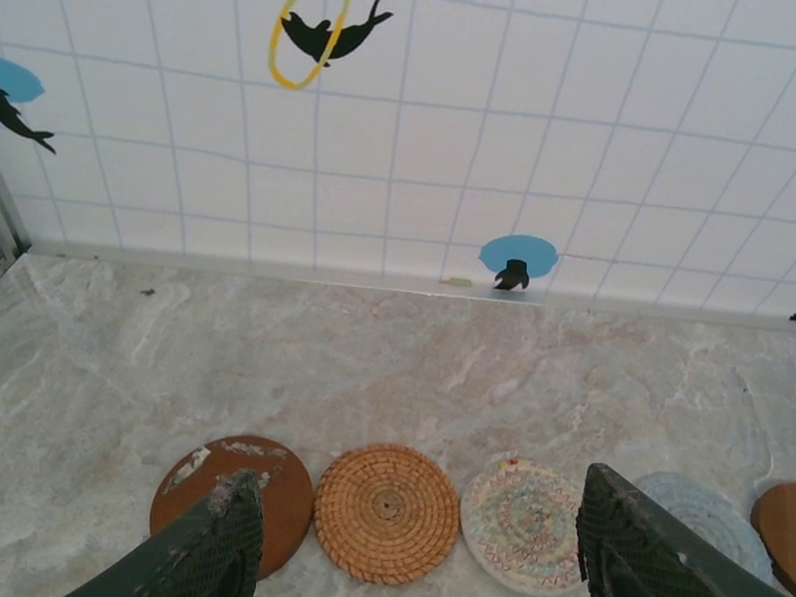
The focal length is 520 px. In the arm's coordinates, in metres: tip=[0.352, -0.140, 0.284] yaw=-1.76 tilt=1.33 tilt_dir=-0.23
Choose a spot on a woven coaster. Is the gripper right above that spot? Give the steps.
Woven coaster: at (519, 504)
Going straight down, the gripper lands: below the picture
Error right in the picture ≈ 0.117 m
Error up in the picture ≈ 0.150 m
Picture right, in the arm's axes = (cos(yaw), sin(yaw)) = (cos(-1.76), sin(-1.76)) = (-0.188, -0.982)
Picture up, in the arm's axes = (-sin(yaw), cos(yaw)) = (0.982, -0.188)
Move = error right × picture right + error up × picture up = 0.117 × (-0.188, -0.982) + 0.150 × (0.982, -0.188) = (0.125, -0.143) m
New position = tip + move = (0.352, -0.140) + (0.125, -0.143) = (0.477, -0.283) m
Distance to move = √(0.125² + (-0.143)²) = 0.190 m
Lined up (within 0.02 m)? 0.190 ≥ 0.02, so no
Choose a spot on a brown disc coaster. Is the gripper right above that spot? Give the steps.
Brown disc coaster: at (284, 478)
Going straight down, the gripper lands: below the picture
Error right in the picture ≈ -0.060 m
Error up in the picture ≈ 0.155 m
Picture right, in the arm's axes = (cos(yaw), sin(yaw)) = (cos(-1.76), sin(-1.76)) = (-0.188, -0.982)
Picture up, in the arm's axes = (-sin(yaw), cos(yaw)) = (0.982, -0.188)
Move = error right × picture right + error up × picture up = -0.060 × (-0.188, -0.982) + 0.155 × (0.982, -0.188) = (0.163, 0.030) m
New position = tip + move = (0.352, -0.140) + (0.163, 0.030) = (0.515, -0.110) m
Distance to move = √(0.163² + 0.030²) = 0.166 m
Lined up (within 0.02 m)? 0.166 ≥ 0.02, so no
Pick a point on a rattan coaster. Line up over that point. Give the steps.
Rattan coaster: at (386, 511)
Going straight down, the gripper lands: below the picture
Error right in the picture ≈ 0.016 m
Error up in the picture ≈ 0.139 m
Picture right, in the arm's axes = (cos(yaw), sin(yaw)) = (cos(-1.76), sin(-1.76)) = (-0.188, -0.982)
Picture up, in the arm's axes = (-sin(yaw), cos(yaw)) = (0.982, -0.188)
Move = error right × picture right + error up × picture up = 0.016 × (-0.188, -0.982) + 0.139 × (0.982, -0.188) = (0.133, -0.042) m
New position = tip + move = (0.352, -0.140) + (0.133, -0.042) = (0.485, -0.182) m
Distance to move = √(0.133² + (-0.042)²) = 0.139 m
Lined up before the move (within 0.02 m)? 0.139 ≥ 0.02, so no
